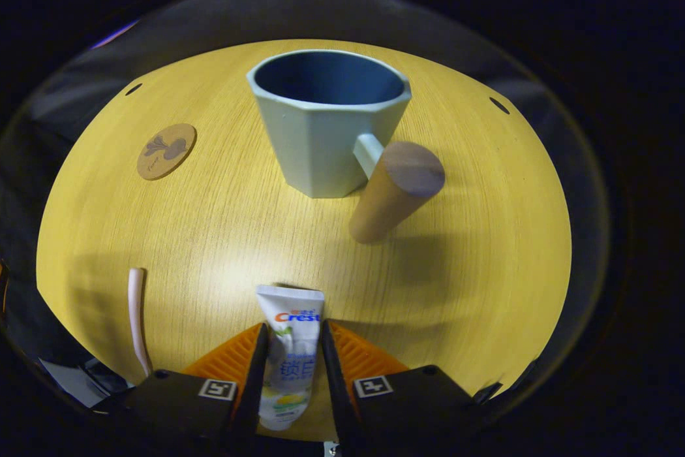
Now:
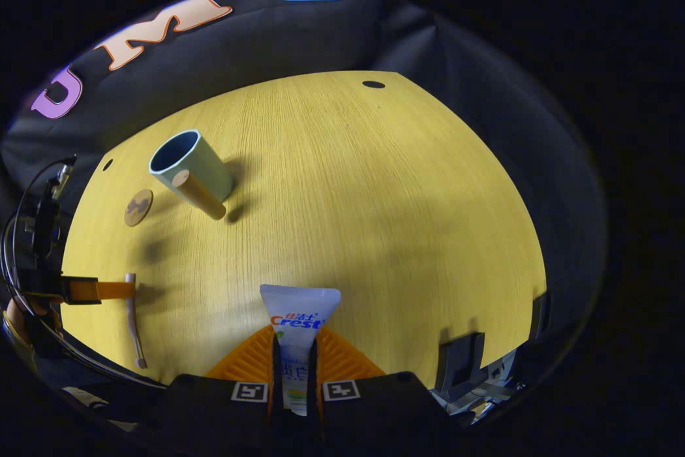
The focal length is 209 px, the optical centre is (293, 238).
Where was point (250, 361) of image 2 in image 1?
on the gripper
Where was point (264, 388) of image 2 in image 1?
on the gripper
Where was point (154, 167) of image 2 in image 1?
[262, 86]
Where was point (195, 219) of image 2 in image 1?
[287, 207]
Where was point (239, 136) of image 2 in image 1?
hidden
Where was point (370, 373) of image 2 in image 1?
on the gripper
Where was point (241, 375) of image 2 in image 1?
on the gripper
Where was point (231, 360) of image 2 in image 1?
on the gripper
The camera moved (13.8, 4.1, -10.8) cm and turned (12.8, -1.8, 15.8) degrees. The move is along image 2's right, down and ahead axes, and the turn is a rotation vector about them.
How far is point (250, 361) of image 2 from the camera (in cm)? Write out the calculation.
Same point in image 1: it moves with the camera, so can't triangulate
Depth by eye: about 9.1 cm
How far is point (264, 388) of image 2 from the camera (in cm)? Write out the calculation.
Same point in image 1: it moves with the camera, so can't triangulate
Depth by eye: about 6.3 cm
